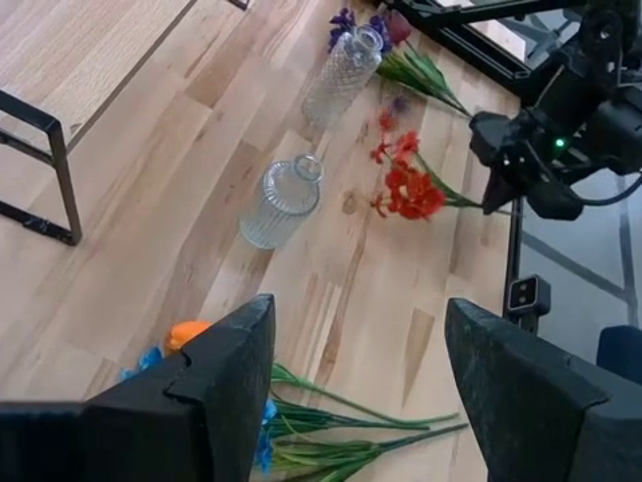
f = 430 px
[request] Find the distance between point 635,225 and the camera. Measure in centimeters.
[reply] 232.2 centimeters
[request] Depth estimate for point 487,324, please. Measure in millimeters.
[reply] 86 millimeters
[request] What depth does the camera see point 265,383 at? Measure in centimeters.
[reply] 9.5 centimeters
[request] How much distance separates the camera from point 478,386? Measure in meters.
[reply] 0.087 meters
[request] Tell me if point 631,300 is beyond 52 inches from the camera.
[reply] yes
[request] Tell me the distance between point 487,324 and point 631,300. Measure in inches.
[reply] 97.3 inches
